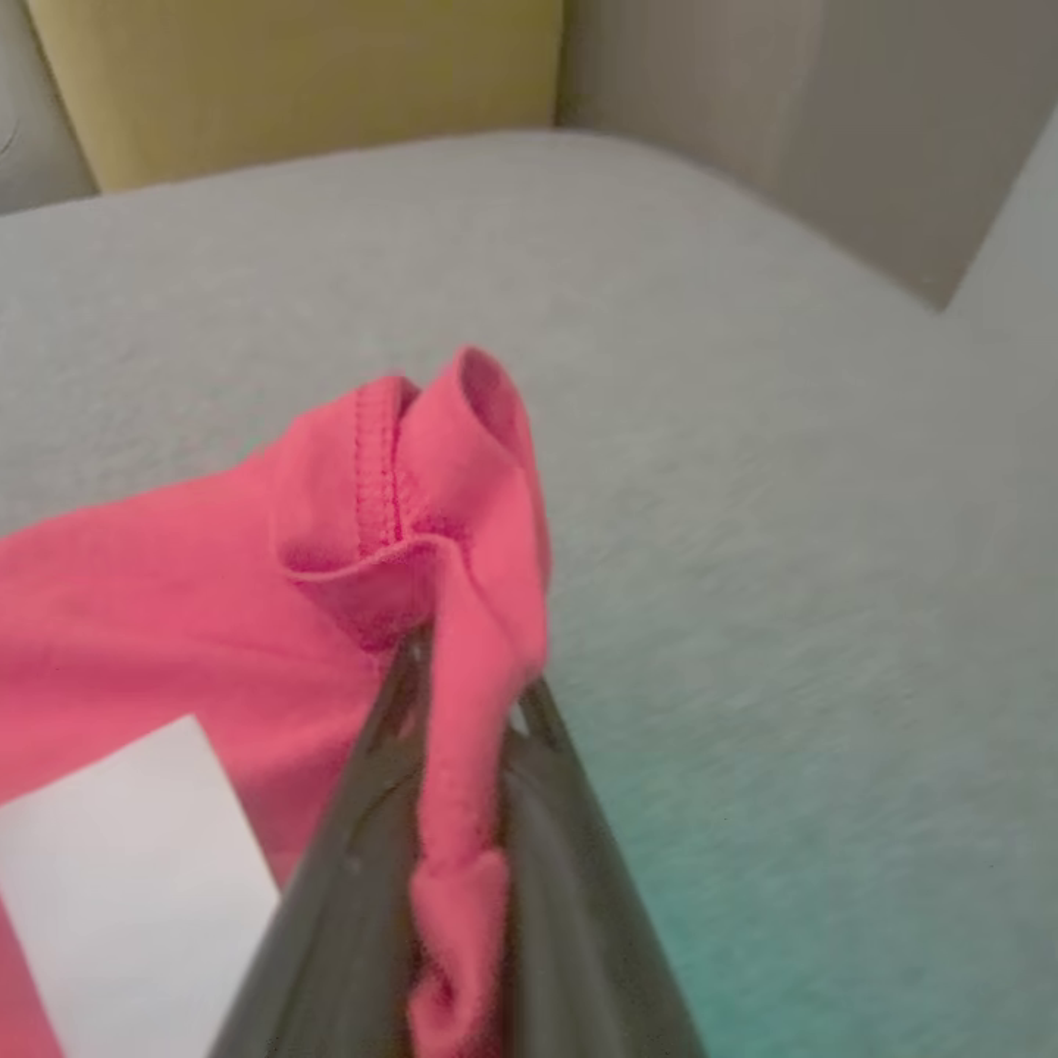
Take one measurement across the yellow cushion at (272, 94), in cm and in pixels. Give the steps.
Physical size ≈ 30.9 cm
Opposite edges: (60, 94), (553, 94)
Apparent size = 553 − 60 = 493 px
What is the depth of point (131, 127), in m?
0.408
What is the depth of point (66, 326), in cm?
23.2
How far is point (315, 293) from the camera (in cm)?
24.9
